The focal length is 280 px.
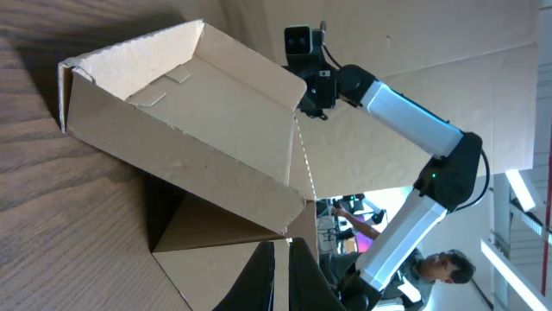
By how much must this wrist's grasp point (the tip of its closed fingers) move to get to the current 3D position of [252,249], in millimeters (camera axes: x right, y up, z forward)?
(-17, -29, 92)

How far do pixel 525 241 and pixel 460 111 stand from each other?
10.331 ft

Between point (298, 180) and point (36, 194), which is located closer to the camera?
point (36, 194)

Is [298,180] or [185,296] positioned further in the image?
[298,180]

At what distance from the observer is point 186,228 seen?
21.3 cm

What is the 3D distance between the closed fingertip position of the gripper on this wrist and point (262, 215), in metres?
0.070

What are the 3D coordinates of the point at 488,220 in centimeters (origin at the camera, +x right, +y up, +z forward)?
(250.7, -77.4, 331.3)

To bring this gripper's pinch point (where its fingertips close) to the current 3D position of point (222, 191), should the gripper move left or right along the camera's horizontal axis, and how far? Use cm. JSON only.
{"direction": "left", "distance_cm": 3.1}

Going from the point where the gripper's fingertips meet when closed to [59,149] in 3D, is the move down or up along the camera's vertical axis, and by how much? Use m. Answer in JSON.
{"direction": "up", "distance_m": 0.037}

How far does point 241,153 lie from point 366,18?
846 millimetres

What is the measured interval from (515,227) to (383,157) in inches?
120.60

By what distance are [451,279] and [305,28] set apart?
70.01 inches

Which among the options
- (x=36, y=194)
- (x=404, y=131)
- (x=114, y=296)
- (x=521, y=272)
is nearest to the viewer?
(x=36, y=194)

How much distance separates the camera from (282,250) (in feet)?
0.578

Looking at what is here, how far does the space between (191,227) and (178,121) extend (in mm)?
80

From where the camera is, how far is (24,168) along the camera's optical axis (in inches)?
5.08

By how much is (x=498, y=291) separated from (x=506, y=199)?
136.7 centimetres

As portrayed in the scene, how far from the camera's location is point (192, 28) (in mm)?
265

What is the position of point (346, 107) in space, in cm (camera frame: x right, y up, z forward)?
(23.4, 16.7, 97.0)

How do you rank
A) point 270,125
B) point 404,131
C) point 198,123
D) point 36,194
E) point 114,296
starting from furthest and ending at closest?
1. point 404,131
2. point 270,125
3. point 198,123
4. point 114,296
5. point 36,194

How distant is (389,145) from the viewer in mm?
999

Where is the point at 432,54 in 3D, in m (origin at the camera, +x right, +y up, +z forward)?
(0.491, 0.322, 0.888)

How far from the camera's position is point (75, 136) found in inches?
6.06

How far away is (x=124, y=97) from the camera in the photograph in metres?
0.188

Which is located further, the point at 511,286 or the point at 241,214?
the point at 511,286

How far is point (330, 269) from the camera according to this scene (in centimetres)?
181.3

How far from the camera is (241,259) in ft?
0.636
